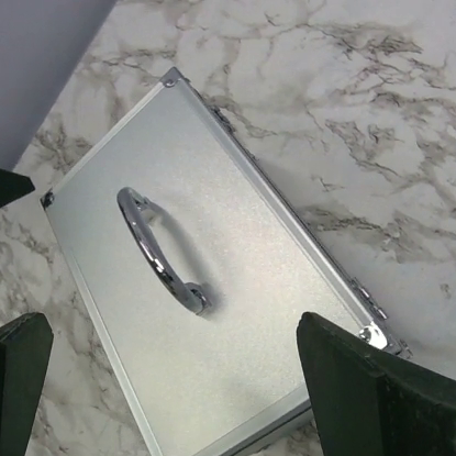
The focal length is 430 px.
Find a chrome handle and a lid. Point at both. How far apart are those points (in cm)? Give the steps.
Chrome handle: at (188, 293), depth ≈ 25.1 cm
Lid: at (222, 253), depth ≈ 27.2 cm
Offset across the image ≈ 3.2 cm
Depth offset = 27.2 - 25.1 = 2.1 cm
Total distance = √(offset across the image² + depth offset²) = √(3.2² + 2.1²) = 3.8 cm
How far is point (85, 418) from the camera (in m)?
0.496
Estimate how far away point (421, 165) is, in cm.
37.3
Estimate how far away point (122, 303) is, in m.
0.302
